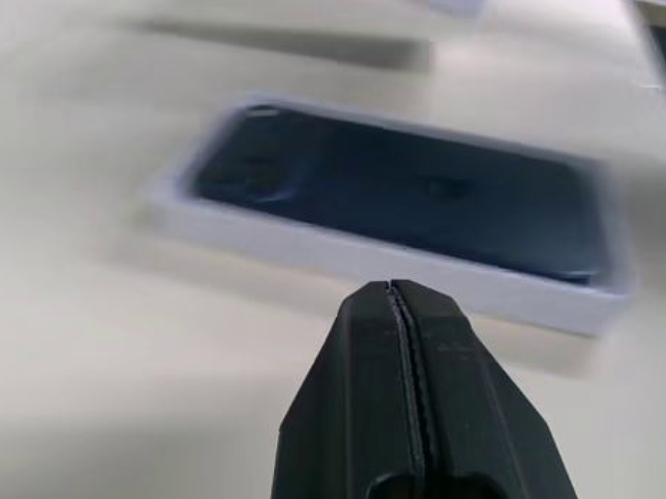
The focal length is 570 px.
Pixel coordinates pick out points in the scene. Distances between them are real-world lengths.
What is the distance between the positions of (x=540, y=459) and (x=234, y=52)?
302 millimetres

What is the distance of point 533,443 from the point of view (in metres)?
0.062

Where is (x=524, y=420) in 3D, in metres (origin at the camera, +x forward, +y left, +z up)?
(0.065, -0.022, -0.020)

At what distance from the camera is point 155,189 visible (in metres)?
0.226

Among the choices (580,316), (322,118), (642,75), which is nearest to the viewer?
(580,316)

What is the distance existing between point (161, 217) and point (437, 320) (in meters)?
0.158

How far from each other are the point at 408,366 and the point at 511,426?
0.045 feet

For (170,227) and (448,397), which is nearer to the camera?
(448,397)

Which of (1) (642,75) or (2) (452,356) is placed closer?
(2) (452,356)

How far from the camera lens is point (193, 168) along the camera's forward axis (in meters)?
0.222

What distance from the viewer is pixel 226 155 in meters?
0.228

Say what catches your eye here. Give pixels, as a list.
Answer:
- white box [382,264]

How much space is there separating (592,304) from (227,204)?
0.427ft

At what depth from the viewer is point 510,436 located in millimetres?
62

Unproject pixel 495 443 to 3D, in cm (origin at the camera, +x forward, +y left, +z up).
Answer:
(6.0, -1.7, -2.1)

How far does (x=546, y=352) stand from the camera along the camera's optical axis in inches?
6.97

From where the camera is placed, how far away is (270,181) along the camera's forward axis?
0.715ft

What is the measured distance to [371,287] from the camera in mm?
92
